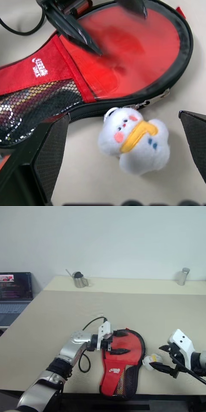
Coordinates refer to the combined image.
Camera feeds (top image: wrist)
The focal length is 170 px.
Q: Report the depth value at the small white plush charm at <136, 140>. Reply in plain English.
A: From the viewpoint of this photo, the small white plush charm at <136, 140> is 13.5 centimeters away.
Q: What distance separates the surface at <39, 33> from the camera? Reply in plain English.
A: The surface at <39, 33> sits 27.8 centimeters from the camera.
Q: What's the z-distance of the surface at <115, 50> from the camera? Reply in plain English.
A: Measured from the camera, the surface at <115, 50> is 20.9 centimeters away.
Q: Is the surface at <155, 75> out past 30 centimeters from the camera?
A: No
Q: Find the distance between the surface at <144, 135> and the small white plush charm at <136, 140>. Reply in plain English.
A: The actual distance between the surface at <144, 135> and the small white plush charm at <136, 140> is close to 0.8 centimeters.
